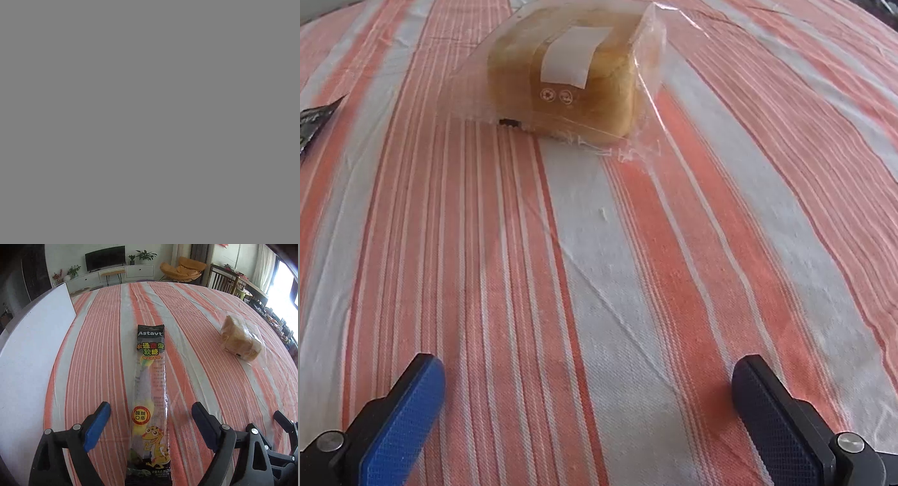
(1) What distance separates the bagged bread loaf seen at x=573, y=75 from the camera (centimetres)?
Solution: 14.7cm
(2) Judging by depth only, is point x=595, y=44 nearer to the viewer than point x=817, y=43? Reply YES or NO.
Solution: YES
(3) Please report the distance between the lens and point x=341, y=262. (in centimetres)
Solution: 13.9cm
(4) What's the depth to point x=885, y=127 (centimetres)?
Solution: 20.9cm
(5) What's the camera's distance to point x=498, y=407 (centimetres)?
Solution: 10.8cm
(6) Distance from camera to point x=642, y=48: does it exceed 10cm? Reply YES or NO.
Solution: YES
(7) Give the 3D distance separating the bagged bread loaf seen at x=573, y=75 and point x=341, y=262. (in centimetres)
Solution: 12.3cm
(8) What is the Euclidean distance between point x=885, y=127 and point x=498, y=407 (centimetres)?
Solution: 27.9cm
